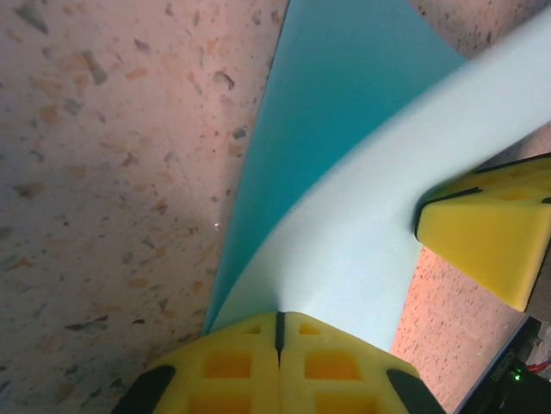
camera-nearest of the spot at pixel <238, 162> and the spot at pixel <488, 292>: the spot at pixel <238, 162>
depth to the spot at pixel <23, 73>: 4.4 centimetres
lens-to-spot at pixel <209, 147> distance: 6.5 centimetres
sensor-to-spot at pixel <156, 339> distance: 7.1 centimetres
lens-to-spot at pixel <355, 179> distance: 9.5 centimetres
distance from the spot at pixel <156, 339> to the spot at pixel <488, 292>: 24.1 centimetres
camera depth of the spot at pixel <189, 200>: 6.5 centimetres
